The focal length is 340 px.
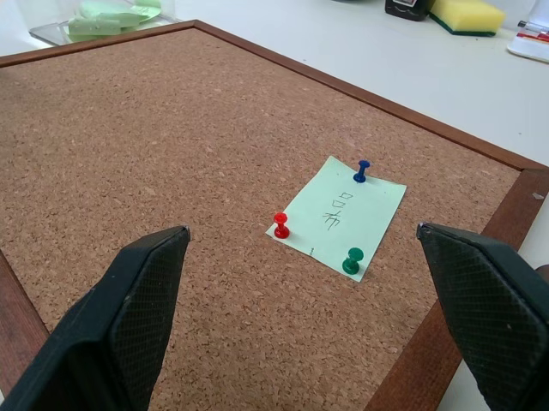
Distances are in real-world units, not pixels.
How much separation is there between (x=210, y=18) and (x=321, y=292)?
0.438 m

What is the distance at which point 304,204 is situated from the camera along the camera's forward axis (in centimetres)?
18.5

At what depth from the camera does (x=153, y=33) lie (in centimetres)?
36.0

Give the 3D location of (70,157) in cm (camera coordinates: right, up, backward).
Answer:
(-11.9, 2.9, -20.0)

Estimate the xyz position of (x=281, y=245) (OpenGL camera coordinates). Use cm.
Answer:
(0.6, -1.9, -16.4)

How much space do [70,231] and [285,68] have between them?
0.789 ft

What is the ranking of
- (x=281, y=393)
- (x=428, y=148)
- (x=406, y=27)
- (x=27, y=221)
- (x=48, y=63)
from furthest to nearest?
(x=406, y=27), (x=48, y=63), (x=428, y=148), (x=27, y=221), (x=281, y=393)

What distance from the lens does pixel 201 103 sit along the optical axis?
25.9 centimetres

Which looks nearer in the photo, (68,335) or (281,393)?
(68,335)

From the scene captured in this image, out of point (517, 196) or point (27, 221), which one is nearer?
point (27, 221)

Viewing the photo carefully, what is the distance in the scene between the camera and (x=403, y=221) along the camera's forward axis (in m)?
0.182

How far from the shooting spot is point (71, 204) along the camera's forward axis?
0.568 feet

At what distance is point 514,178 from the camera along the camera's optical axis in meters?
0.218

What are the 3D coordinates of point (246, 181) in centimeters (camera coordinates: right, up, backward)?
(-1.4, 1.4, -19.6)

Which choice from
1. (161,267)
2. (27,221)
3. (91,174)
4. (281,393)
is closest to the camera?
(161,267)

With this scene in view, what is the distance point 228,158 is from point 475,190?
0.153 m

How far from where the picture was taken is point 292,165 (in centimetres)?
21.0

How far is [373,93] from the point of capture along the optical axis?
0.290 meters

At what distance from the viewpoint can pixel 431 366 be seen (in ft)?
0.407

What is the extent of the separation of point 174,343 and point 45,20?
1.322 feet

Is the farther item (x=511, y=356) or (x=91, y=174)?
(x=91, y=174)

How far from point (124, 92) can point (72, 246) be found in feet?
0.508

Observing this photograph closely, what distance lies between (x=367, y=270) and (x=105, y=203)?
0.446ft
